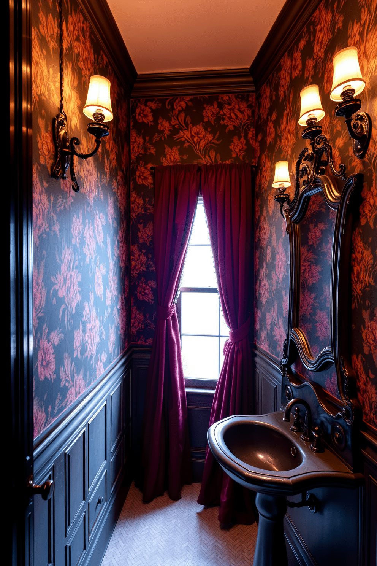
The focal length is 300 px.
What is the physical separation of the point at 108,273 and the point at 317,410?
141cm

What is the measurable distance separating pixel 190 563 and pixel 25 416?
5.38 feet

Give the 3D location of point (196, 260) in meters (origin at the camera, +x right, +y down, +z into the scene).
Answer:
(0.07, -0.19, 2.59)

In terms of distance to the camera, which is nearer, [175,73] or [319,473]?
[319,473]

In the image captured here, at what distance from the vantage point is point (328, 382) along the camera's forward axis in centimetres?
133

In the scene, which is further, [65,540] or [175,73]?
[175,73]

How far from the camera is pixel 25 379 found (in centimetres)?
88

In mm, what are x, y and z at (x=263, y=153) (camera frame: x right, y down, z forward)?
(559, -960, 2244)

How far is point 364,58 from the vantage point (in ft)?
3.64

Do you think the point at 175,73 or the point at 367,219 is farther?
the point at 175,73

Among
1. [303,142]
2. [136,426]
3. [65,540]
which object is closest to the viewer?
[65,540]

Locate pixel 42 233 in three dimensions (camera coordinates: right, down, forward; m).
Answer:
(-0.55, -0.19, 1.14)

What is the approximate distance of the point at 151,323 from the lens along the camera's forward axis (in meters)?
2.53

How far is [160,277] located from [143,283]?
0.61 ft

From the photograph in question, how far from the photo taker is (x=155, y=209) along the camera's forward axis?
2.45m

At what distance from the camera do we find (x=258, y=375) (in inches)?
89.5

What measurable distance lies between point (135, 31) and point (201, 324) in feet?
7.00

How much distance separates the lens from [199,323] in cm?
262

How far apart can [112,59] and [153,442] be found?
2727 mm

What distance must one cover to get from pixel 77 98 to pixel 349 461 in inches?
77.6

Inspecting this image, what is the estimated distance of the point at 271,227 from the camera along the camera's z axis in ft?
6.73

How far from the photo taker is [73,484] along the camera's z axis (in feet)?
4.60

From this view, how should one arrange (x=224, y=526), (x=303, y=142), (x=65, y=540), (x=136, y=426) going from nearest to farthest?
(x=65, y=540)
(x=303, y=142)
(x=224, y=526)
(x=136, y=426)
